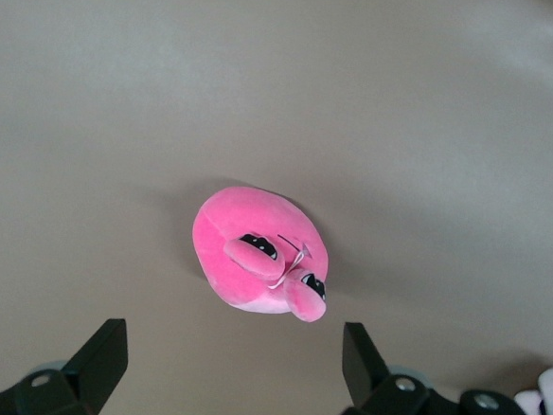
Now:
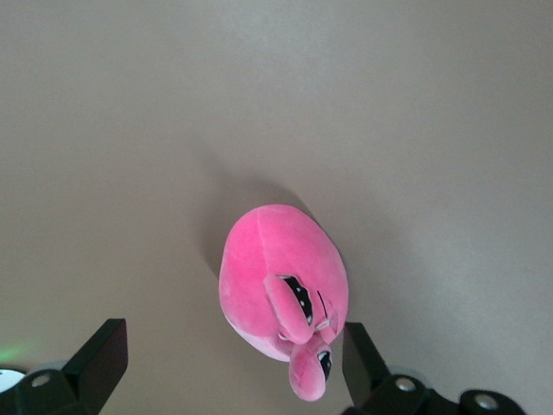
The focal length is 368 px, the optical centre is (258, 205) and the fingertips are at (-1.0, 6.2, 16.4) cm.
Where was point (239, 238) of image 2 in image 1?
[199, 235]
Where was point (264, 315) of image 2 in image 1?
[247, 278]
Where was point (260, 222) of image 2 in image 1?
[207, 212]
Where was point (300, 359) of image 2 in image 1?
[289, 291]
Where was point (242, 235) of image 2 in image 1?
[200, 231]
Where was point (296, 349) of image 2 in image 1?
[284, 287]
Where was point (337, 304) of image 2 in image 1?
[304, 236]
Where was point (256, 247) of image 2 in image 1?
[213, 233]
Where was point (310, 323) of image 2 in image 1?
[275, 258]
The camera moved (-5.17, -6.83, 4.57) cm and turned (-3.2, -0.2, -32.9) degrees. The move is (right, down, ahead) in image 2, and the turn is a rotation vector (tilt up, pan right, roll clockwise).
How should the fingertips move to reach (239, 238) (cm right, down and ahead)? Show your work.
Match in image 1: (199, 235)
Lens distortion: small
Without the rotation = (199, 235) rotated by (3.2, 0.2, 32.9) degrees = (199, 179)
Parallax in y = 179 - 238 = -59 px
Pixels from centre = 179 - 205 = -26 px
Depth = (focal length · move down - pixels from centre · move ahead) / parallax = (368 · (-6.83) - (-26) · 4.57) / (-59) = (-2513.44 - (-118.82)) / (-59) = -2394.62 / (-59) = 40.6 cm
Right of the camera = (x - centre x) · depth / focal length = (239 - 258) · 40.6 / 368 = -2.1 cm
Down from the camera = (y - centre y) · depth / focal length = (238 - 205) · 40.6 / 368 = 3.6 cm
Offset = (right, down, depth) - fingertips = (-2.1, 3.6, 40.6) - (-1.0, 6.2, 16.4) = (-1.1, -2.6, 24.2) cm
Between the fingers? no
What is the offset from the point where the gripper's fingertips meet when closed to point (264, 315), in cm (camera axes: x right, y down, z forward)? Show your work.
Match in image 1: (247, 278)
Lens distortion: small
Without the rotation = (247, 278) rotated by (3.2, 0.2, 32.9) degrees = (216, 241)
Parallax in y = 241 - 315 = -74 px
Pixels from centre = 241 - 205 = 36 px
Depth = (focal length · move down - pixels from centre · move ahead) / parallax = (368 · (-6.83) - 36 · 4.57) / (-74) = (-2513.44 - 164.52) / (-74) = -2677.96 / (-74) = 36.2 cm
Right of the camera = (x - centre x) · depth / focal length = (264 - 258) · 36.2 / 368 = 0.6 cm
Down from the camera = (y - centre y) · depth / focal length = (315 - 205) · 36.2 / 368 = 10.8 cm
Offset = (right, down, depth) - fingertips = (0.6, 10.8, 36.2) - (-1.0, 6.2, 16.4) = (1.6, 4.6, 19.8) cm
Between the fingers? no
